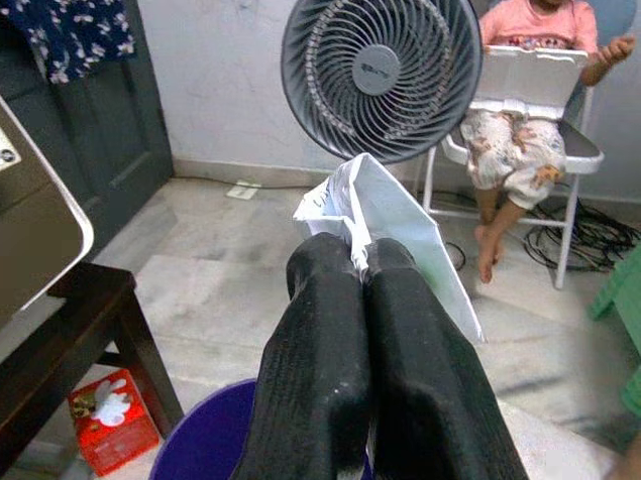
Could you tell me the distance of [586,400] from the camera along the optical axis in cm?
90.7

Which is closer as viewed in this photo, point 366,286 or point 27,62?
point 366,286

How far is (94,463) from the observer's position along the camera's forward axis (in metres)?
0.75

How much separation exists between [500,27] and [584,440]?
96.4 cm

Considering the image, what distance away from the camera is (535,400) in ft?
2.97

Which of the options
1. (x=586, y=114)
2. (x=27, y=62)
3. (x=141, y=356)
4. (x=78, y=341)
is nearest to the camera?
(x=78, y=341)

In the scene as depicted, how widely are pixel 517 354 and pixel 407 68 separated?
0.78 metres

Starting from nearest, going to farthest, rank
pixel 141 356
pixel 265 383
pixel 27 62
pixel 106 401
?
pixel 265 383 < pixel 141 356 < pixel 106 401 < pixel 27 62

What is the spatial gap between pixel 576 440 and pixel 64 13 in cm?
142.8

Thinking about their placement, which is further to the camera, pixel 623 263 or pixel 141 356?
pixel 623 263

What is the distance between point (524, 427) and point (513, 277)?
46.6cm

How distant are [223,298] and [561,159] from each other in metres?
0.91

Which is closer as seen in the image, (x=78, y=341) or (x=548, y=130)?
(x=78, y=341)

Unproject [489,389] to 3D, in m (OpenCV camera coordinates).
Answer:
(0.026, 0.023, 0.064)

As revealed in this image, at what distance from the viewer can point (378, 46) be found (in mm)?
507

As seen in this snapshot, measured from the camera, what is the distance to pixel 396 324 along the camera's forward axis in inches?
2.52

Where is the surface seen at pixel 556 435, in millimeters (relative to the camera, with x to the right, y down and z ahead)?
(488, 404, 849)

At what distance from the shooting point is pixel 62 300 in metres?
0.53

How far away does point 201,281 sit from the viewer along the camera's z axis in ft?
3.86

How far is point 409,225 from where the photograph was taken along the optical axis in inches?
4.49

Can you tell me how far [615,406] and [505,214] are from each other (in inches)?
18.87

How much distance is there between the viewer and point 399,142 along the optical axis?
561mm

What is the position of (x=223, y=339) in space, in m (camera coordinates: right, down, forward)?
(-0.241, 0.248, 1.022)
